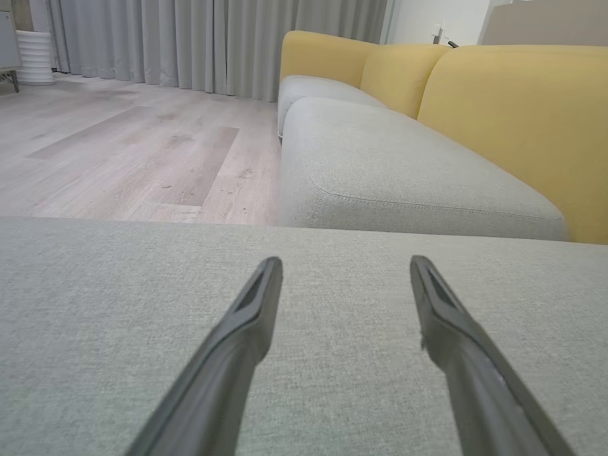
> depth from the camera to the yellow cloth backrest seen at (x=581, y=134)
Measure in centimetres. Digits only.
61.9
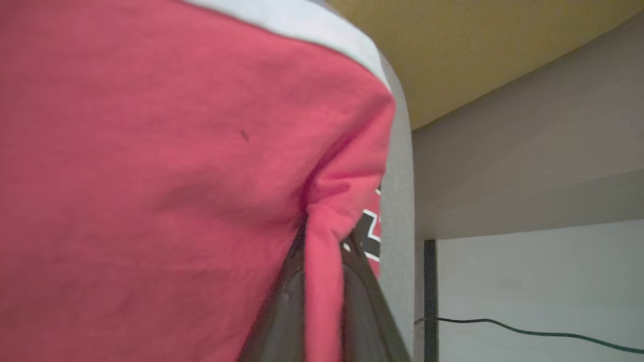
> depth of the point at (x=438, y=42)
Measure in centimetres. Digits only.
34.4
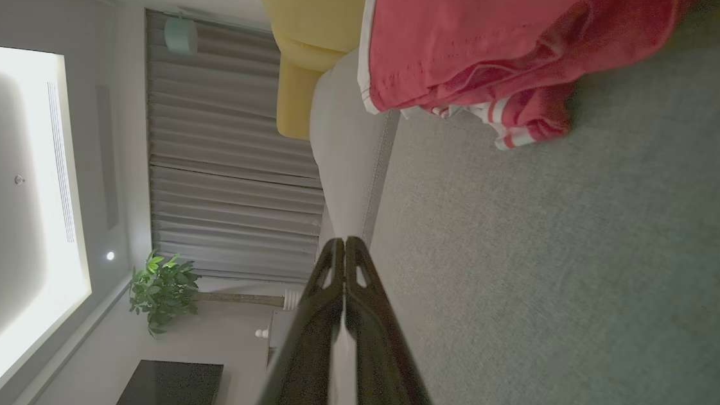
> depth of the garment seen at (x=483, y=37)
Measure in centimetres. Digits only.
13.8
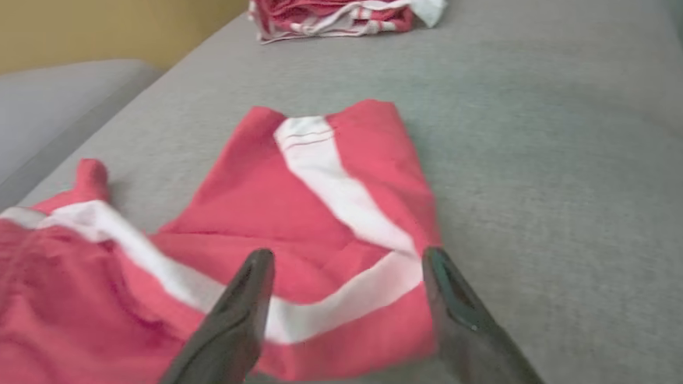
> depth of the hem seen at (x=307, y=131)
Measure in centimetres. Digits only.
19.3
